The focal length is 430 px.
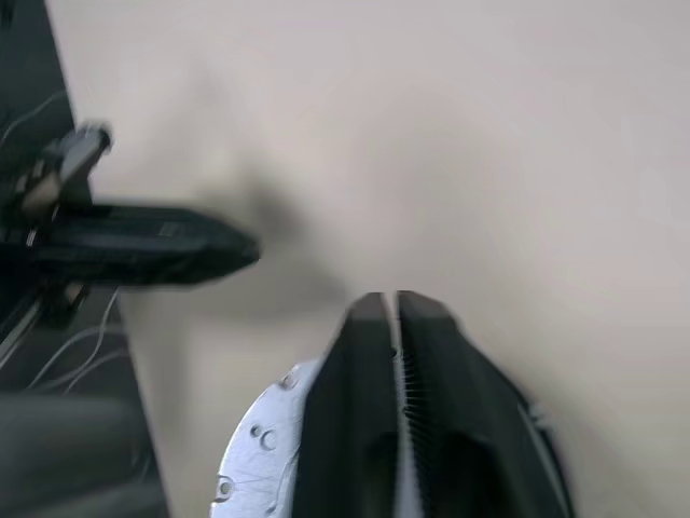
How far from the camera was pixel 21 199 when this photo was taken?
13.9 centimetres

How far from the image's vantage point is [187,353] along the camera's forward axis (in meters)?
0.180

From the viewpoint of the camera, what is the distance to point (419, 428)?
0.069m

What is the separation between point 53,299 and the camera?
0.153m

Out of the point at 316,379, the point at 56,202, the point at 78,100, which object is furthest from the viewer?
the point at 78,100

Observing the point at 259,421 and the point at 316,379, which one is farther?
the point at 259,421

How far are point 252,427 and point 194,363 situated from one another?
0.083m

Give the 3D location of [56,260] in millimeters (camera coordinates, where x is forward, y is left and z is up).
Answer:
(139, 93, -1)

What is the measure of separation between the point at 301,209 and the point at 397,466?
15.8 centimetres

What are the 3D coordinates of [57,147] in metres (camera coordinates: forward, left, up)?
(0.156, 0.105, 0.041)

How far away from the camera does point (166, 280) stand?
14.4cm

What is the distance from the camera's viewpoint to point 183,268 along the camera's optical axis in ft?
0.467

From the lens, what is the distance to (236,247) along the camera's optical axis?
14.7 centimetres

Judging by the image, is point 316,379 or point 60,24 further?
point 60,24

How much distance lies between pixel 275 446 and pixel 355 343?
4.4 centimetres

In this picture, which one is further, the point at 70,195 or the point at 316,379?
the point at 70,195

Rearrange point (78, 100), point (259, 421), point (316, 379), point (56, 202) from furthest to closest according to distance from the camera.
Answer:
1. point (78, 100)
2. point (56, 202)
3. point (259, 421)
4. point (316, 379)

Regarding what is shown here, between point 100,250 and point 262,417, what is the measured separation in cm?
7.9

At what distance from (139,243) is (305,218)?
0.084 m

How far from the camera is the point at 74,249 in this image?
5.43 inches

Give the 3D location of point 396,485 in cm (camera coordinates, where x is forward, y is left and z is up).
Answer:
(6.7, -0.9, -3.6)

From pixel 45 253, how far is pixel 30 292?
0.019 meters

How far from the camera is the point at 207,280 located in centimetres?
15.0
